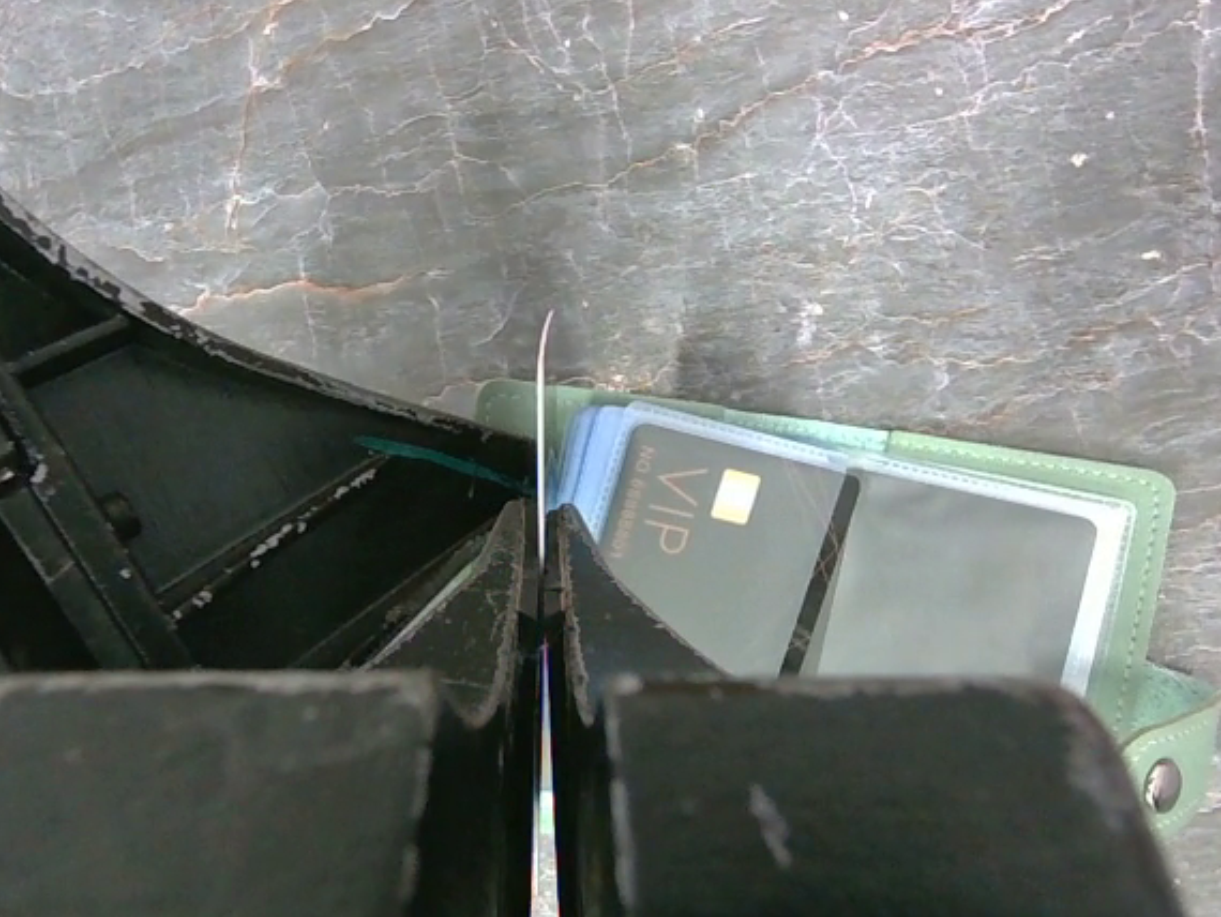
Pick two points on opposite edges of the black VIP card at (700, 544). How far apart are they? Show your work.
Physical span ≈ 5.1 cm
Opposite edges: (609, 514), (808, 580)
Span in pixels = √((808 - 609)² + (580 - 514)²) = 210 px
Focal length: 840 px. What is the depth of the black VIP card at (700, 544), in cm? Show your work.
Depth = focal length × physical span / span in pixels = 840 × 5.1 / 210 = 20.4 cm
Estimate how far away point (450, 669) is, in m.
0.08
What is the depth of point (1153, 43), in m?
0.18
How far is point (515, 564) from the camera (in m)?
0.11
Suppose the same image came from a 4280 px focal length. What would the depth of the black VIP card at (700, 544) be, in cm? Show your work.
Depth = focal length × physical span / span in pixels = 4280 × 5.1 / 210 = 103.9 cm
